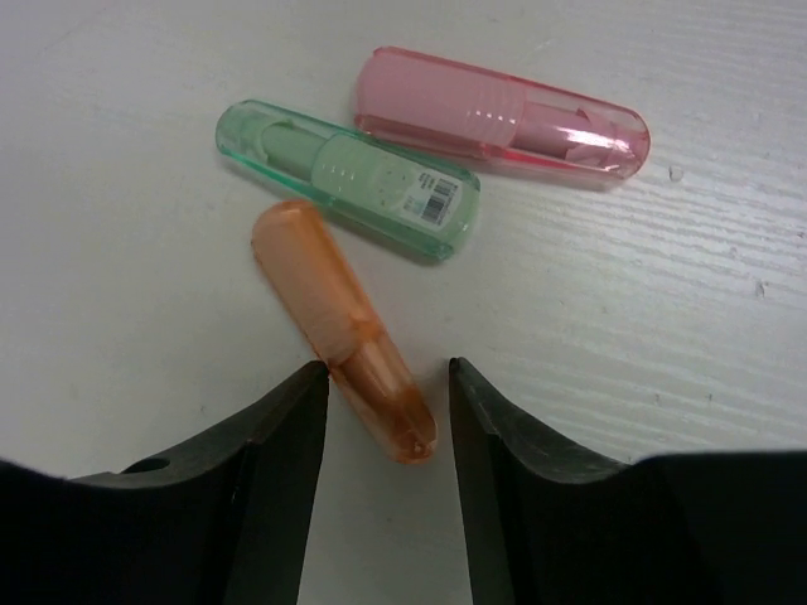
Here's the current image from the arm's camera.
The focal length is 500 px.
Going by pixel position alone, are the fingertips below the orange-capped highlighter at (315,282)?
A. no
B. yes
B
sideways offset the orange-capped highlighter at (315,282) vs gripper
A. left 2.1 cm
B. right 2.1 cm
A
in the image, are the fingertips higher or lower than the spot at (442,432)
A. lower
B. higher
B
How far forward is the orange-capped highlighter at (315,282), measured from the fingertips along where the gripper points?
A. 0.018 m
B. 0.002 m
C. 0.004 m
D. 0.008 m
A
